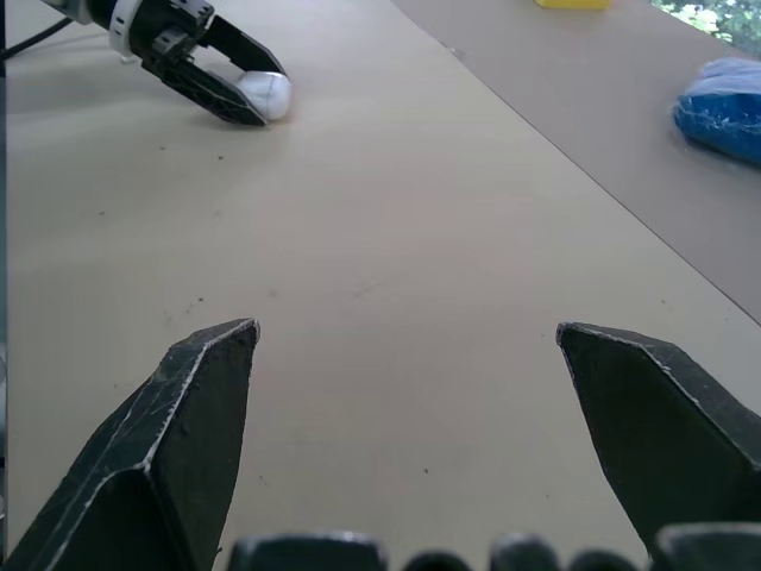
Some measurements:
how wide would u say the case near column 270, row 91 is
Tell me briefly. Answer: About 4.3 centimetres.
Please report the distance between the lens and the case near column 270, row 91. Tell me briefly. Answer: It's about 36.0 centimetres away.
